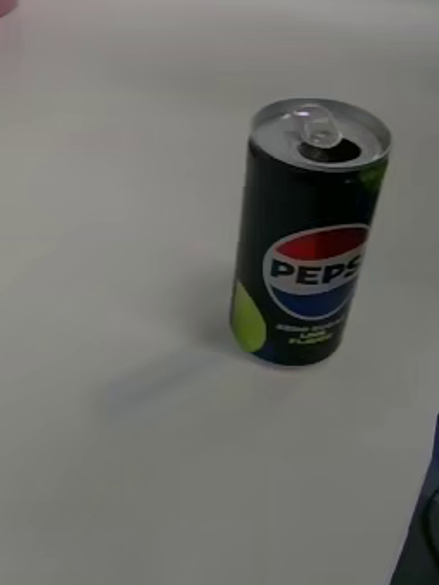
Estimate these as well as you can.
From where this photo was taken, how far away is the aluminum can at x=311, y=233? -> 250 mm.
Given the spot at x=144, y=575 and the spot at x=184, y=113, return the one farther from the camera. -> The spot at x=184, y=113.
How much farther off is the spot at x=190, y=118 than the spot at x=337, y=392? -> 172 mm.
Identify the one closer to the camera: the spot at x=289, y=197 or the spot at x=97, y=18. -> The spot at x=289, y=197.
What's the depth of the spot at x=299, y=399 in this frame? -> 287 mm.
